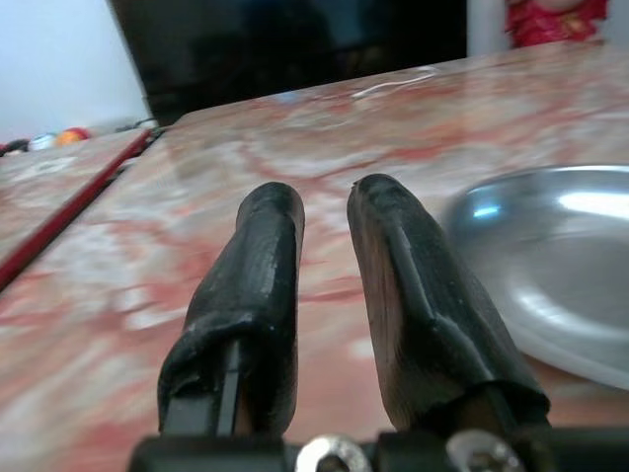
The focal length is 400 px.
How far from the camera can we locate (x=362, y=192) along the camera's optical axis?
94 millimetres

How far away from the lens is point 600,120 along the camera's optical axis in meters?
0.445

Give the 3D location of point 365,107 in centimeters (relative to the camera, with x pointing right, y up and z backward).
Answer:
(9.2, 23.1, -71.6)

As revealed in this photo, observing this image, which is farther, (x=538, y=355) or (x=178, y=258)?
(x=178, y=258)

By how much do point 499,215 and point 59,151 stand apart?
110.0 centimetres

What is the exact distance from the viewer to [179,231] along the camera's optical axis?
0.402 m

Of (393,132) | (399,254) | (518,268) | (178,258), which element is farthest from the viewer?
(393,132)

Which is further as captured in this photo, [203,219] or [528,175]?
[203,219]

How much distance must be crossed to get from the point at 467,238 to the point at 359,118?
42.7cm

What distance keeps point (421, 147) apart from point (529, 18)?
80.1 cm

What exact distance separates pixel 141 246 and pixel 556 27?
1.086 meters

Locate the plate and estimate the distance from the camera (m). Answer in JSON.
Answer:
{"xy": [563, 257], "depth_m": 0.247}

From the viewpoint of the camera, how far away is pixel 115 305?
30.7 cm

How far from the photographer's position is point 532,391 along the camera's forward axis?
7.0cm

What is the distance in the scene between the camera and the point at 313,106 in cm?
81.9

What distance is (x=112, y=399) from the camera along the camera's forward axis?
228 millimetres

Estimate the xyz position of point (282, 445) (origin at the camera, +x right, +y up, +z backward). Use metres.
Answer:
(-0.005, -0.031, -0.060)

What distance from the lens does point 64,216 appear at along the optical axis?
1.737 ft
